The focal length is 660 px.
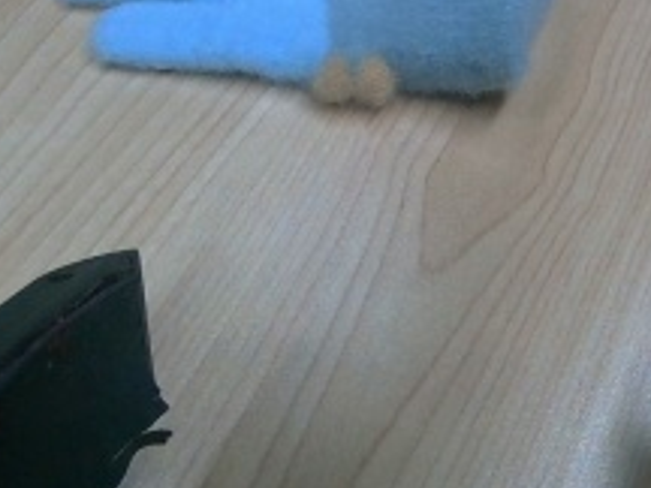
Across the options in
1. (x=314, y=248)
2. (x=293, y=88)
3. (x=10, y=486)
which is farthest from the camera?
(x=293, y=88)

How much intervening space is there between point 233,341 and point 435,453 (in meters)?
0.042

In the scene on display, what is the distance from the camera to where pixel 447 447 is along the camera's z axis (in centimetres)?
10.7

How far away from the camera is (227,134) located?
0.496 feet

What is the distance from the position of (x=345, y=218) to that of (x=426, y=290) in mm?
24

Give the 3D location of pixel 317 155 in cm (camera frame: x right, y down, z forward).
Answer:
(-0.1, -1.9, 14.5)

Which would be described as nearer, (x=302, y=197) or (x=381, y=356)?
(x=381, y=356)

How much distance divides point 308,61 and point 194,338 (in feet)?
0.224

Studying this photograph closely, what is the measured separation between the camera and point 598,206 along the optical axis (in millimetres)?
130

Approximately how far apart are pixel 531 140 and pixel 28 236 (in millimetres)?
108

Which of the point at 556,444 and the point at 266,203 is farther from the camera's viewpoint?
the point at 266,203

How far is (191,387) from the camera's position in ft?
0.387

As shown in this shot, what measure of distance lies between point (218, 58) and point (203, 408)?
8.3cm

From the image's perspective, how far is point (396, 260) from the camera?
12.8 centimetres

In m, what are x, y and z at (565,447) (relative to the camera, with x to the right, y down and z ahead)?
(0.040, 0.034, 0.104)

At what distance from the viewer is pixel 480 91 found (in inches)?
5.73

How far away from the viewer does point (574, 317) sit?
11.7 centimetres

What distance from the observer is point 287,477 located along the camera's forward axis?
4.22 inches

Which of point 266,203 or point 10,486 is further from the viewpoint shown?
point 266,203

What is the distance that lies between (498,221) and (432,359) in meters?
0.034

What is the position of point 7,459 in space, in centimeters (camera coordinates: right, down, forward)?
(-3.1, 2.1, 6.6)

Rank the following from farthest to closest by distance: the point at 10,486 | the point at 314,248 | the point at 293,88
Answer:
the point at 293,88, the point at 314,248, the point at 10,486

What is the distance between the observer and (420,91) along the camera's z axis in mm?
153
